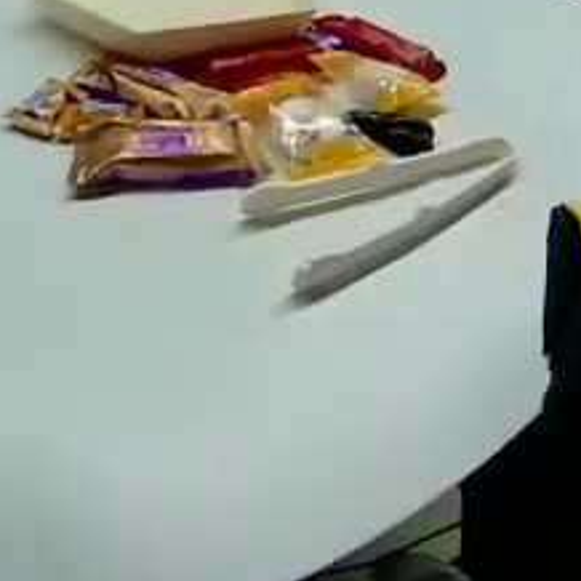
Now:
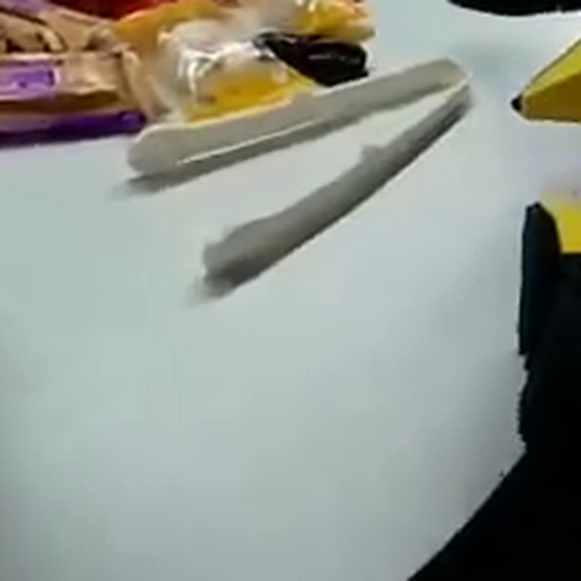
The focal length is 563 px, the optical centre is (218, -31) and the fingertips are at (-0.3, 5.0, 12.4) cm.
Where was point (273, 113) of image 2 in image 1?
[354, 176]
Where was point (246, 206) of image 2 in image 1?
[324, 246]
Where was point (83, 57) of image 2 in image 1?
[208, 125]
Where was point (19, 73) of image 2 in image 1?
[159, 136]
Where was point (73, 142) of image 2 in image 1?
[198, 191]
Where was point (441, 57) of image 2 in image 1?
[495, 136]
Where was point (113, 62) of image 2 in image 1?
[230, 129]
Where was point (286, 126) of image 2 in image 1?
[364, 187]
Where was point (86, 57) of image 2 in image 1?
[210, 125]
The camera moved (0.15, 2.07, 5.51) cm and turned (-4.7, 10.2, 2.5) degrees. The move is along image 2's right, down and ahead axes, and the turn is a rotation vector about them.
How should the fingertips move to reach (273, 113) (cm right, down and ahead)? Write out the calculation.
In image 1: (354, 176)
Lens distortion: too large to triangulate
Depth ≈ 18.8 cm
Right of the camera = (x − centre x) × depth / focal length = (273 − 218) × 18.8 / 563 = 1.8 cm
Down from the camera = (y − centre y) × depth / focal length = (113 − (-31)) × 18.8 / 563 = 4.8 cm
From the fingertips = (right, down, depth) − fingertips = (1.8, 4.8, 18.8) − (-0.3, 5.0, 12.4) = (2.1, -0.2, 6.4) cm
Between the fingers? no
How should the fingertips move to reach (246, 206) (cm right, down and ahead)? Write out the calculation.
In image 1: (324, 246)
Lens distortion: too large to triangulate
Depth ≈ 16.1 cm
Right of the camera ≈ 0.9 cm
Down from the camera ≈ 7.2 cm
From the fingertips = (right, down, depth) − fingertips = (0.9, 7.2, 16.1) − (-0.3, 5.0, 12.4) = (1.2, 2.2, 3.7) cm
Between the fingers? no
